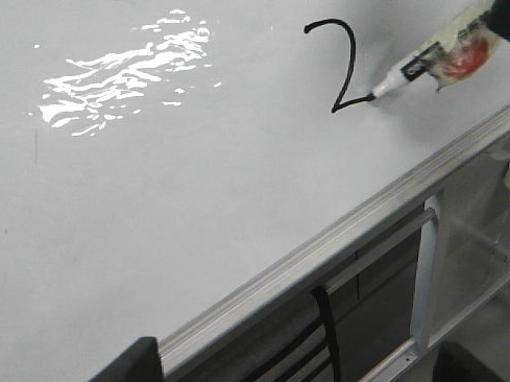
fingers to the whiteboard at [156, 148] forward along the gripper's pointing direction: 18cm.
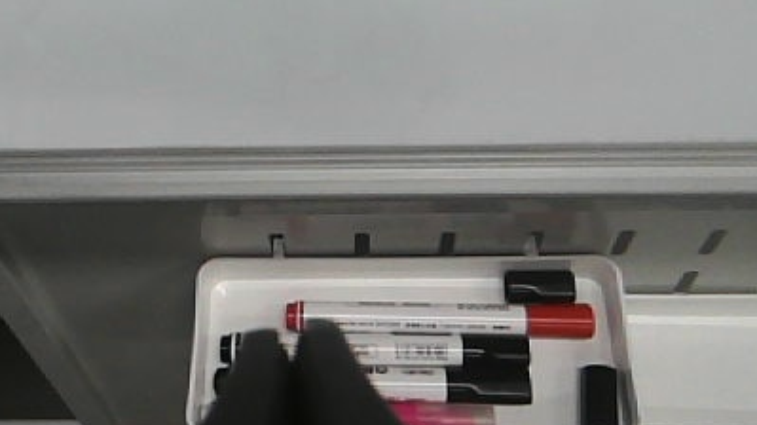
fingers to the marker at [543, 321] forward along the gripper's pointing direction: 27cm.
